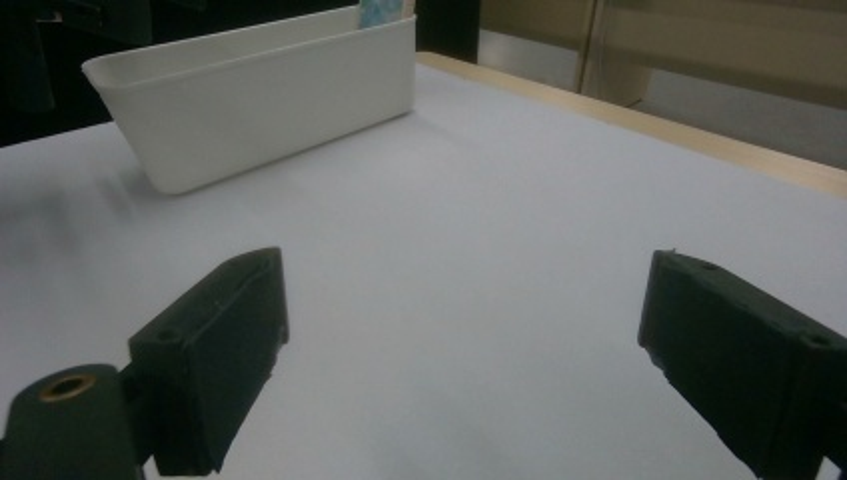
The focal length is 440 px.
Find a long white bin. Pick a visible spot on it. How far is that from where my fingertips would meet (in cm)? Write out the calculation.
Where the fingertips would meet: pixel (457, 265), depth: about 11.2 cm
Long white bin: pixel (222, 101), depth: about 34.0 cm
Forward = object depth - fingertip depth = 34.0 - 11.2 = 22.8 cm
Right of the fingertips: about -16.6 cm
Down from the fingertips: about -11.6 cm
Total distance = sqrt(forward^2 + right^2 + down^2) = sqrt(22.8^2 + (-16.6)^2 + (-11.6)^2) = 30.5 cm
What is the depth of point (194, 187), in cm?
36.3
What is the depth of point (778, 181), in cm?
33.9
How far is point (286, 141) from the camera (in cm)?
39.1
